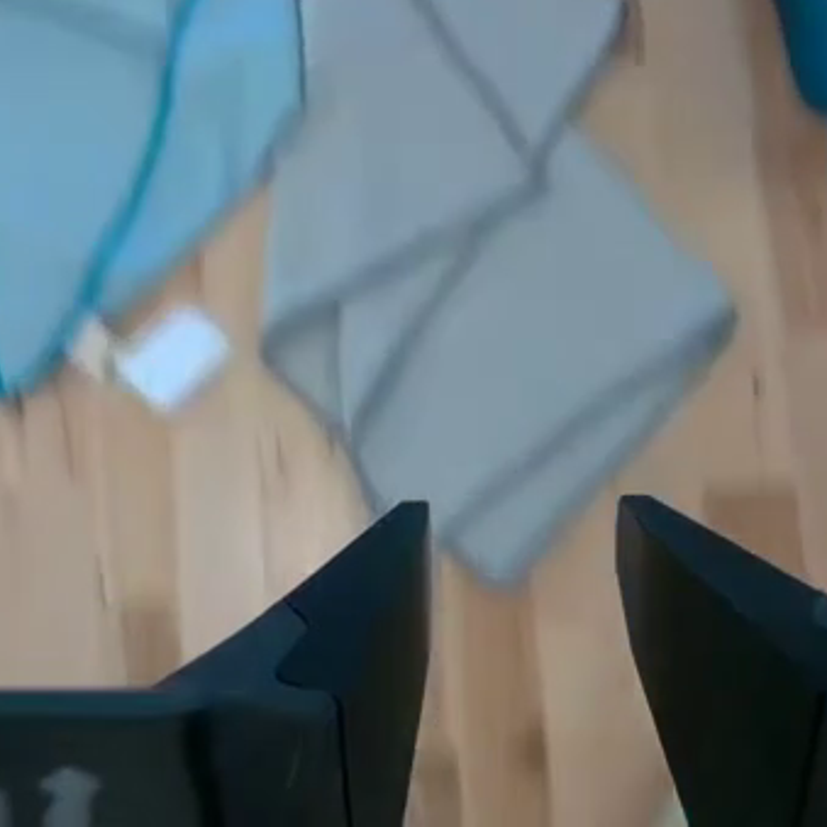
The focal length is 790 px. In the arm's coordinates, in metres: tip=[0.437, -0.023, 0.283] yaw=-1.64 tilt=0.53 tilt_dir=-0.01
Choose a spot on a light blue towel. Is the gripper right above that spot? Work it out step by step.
Light blue towel: pixel (101, 74)
Spot straight below the gripper: (490, 538)
Error right in the picture ≈ -0.208 m
Error up in the picture ≈ 0.248 m
Picture right, in the arm's axes = (cos(yaw), sin(yaw)) = (cos(-1.64), sin(-1.64)) = (-0.069, -0.998)
Picture up, in the arm's axes = (-sin(yaw), cos(yaw)) = (0.998, -0.069)
Move = error right × picture right + error up × picture up = -0.208 × (-0.069, -0.998) + 0.248 × (0.998, -0.069) = (0.262, 0.190) m
Goal = tip + move = (0.437, -0.023) + (0.262, 0.190) = (0.699, 0.167) m
Length of the move = √(0.262² + 0.190²) = 0.324 m
Lined up (within 0.02 m)? 0.324 ≥ 0.02, so no
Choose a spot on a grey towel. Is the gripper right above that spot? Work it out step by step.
Grey towel: pixel (501, 325)
Spot straight below the gripper: (490, 538)
Error right in the picture ≈ 0.007 m
Error up in the picture ≈ 0.107 m
Picture right, in the arm's axes = (cos(yaw), sin(yaw)) = (cos(-1.64), sin(-1.64)) = (-0.069, -0.998)
Picture up, in the arm's axes = (-sin(yaw), cos(yaw)) = (0.998, -0.069)
Move = error right × picture right + error up × picture up = 0.007 × (-0.069, -0.998) + 0.107 × (0.998, -0.069) = (0.106, -0.014) m
Goal = tip + move = (0.437, -0.023) + (0.106, -0.014) = (0.543, -0.037) m
Length of the move = √(0.106² + (-0.014)²) = 0.107 m
Lined up (within 0.02 m)? 0.107 ≥ 0.02, so no
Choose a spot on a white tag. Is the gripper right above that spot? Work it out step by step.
White tag: pixel (171, 359)
Spot straight below the gripper: (490, 538)
Error right in the picture ≈ -0.162 m
Error up in the picture ≈ 0.090 m
Picture right, in the arm's axes = (cos(yaw), sin(yaw)) = (cos(-1.64), sin(-1.64)) = (-0.069, -0.998)
Picture up, in the arm's axes = (-sin(yaw), cos(yaw)) = (0.998, -0.069)
Move = error right × picture right + error up × picture up = -0.162 × (-0.069, -0.998) + 0.090 × (0.998, -0.069) = (0.101, 0.155) m
Goal = tip + move = (0.437, -0.023) + (0.101, 0.155) = (0.538, 0.132) m
Length of the move = √(0.101² + 0.155²) = 0.185 m
Lined up (within 0.02 m)? 0.185 ≥ 0.02, so no
